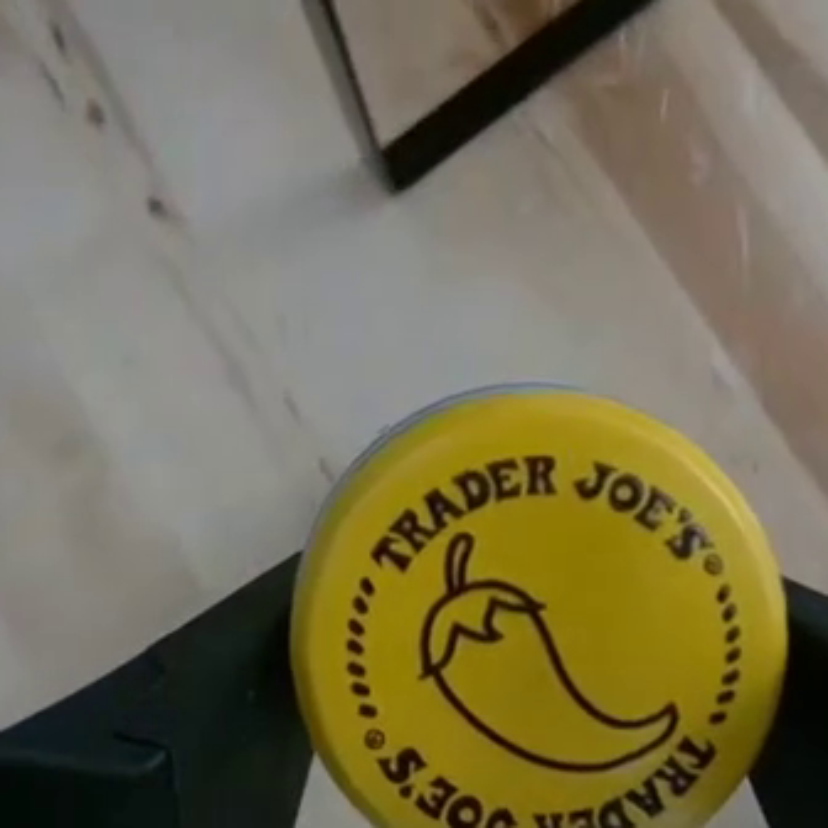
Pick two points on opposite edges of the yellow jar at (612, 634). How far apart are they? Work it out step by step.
True span ≈ 4.6 cm
Edge pixels: (294, 634), (784, 634)
Span in pixels = 784 - 294 = 490 px
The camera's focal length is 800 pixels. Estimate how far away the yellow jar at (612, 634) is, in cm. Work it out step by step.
Depth = focal length × true span / span in pixels = 800 × 4.6 / 490 = 7.5 cm
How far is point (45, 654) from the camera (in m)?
0.188
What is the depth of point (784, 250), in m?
0.184
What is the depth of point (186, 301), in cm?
18.8
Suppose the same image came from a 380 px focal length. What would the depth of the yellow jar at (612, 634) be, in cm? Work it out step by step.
Depth = focal length × true span / span in pixels = 380 × 4.6 / 490 = 3.6 cm
